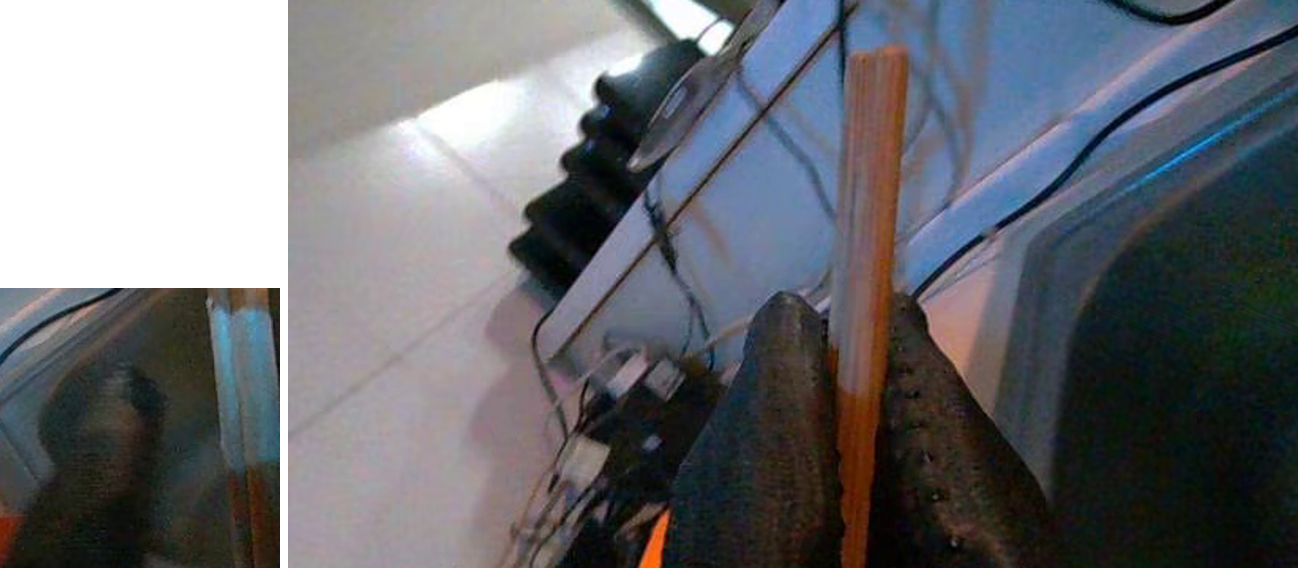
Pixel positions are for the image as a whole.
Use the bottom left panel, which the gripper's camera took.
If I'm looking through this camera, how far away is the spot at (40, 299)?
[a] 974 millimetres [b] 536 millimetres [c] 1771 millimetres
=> b
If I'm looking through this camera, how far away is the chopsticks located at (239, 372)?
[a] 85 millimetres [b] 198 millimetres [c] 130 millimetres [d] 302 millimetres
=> a
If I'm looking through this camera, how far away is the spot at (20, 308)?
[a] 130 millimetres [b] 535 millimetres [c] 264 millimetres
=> b
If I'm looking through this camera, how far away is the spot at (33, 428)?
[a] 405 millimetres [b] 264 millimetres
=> a
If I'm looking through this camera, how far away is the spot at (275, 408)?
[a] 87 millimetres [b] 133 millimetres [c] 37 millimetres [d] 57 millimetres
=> a
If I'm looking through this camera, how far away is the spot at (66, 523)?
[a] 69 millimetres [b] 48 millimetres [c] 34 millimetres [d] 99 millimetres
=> a
